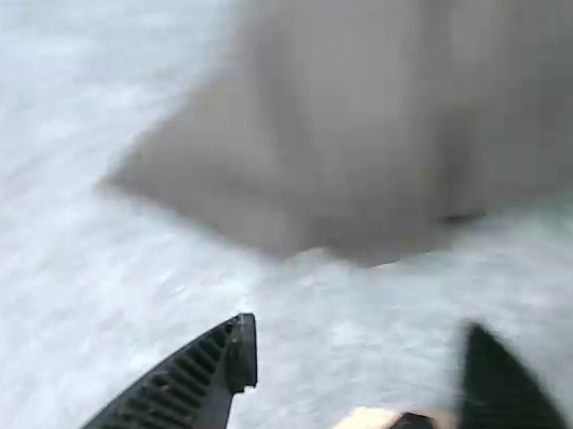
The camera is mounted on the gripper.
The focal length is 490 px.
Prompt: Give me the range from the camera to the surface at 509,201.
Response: 19.7 centimeters

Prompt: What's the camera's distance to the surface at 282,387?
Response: 23.3 centimeters

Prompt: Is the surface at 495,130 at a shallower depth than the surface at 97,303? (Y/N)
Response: Y

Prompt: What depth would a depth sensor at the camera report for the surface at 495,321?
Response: 21.3 centimeters

